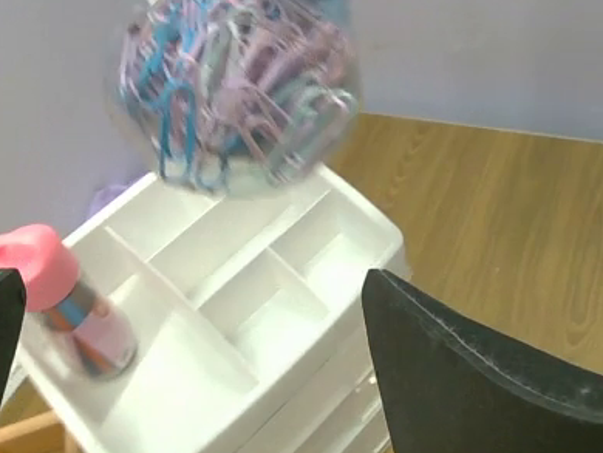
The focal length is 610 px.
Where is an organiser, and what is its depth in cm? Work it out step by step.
Position in the image: (238, 292)
Opposite edges: (94, 217), (324, 421)
Size in the image = √((324 − 94)² + (421 − 217)²) = 307 px
Actual size ≈ 21.7 cm
Depth = focal length × actual size / size in the image = 610 × 21.7 / 307 = 43.1 cm
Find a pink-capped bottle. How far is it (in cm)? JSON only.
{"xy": [98, 340], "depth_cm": 38.3}
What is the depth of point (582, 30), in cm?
65.8
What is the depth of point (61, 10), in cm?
68.9
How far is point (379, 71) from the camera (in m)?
0.836
